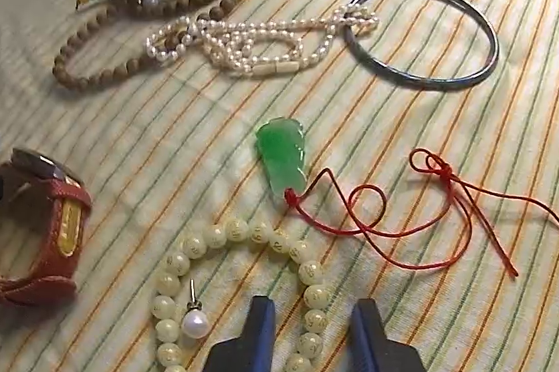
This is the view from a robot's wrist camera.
To slide the green jade pendant horizontally in the image until it touches the pearl earring, which way does the green jade pendant move, left or right? Format: JSON
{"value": "left"}

After turning the printed photo 360 degrees, which side of the pearl earring is the green jade pendant on, right or left? Format: JSON
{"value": "right"}

